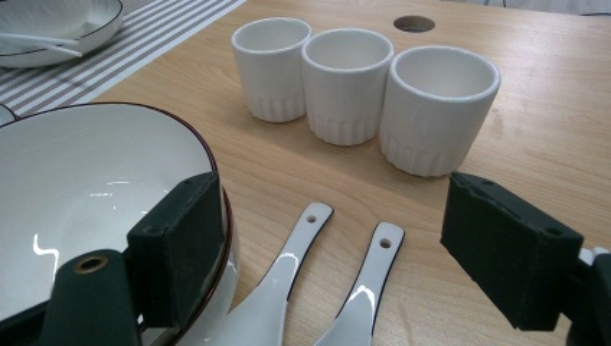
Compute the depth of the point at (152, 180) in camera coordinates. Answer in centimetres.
16.6
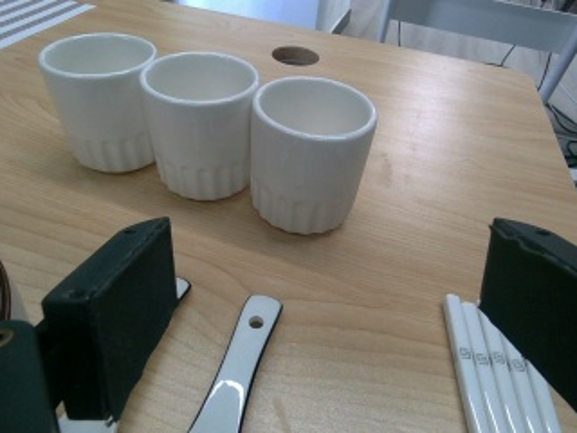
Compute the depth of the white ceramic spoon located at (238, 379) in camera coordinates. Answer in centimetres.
15.4
